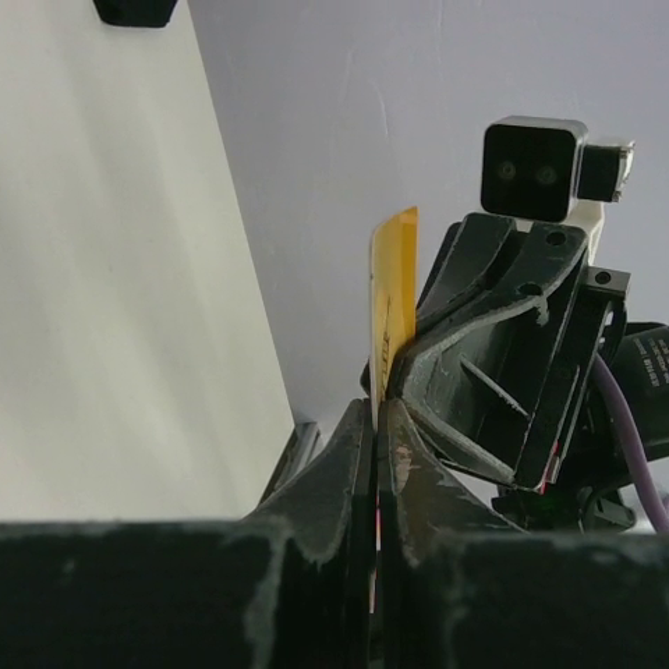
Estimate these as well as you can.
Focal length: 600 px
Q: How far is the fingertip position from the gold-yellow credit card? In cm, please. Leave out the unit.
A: 4.2
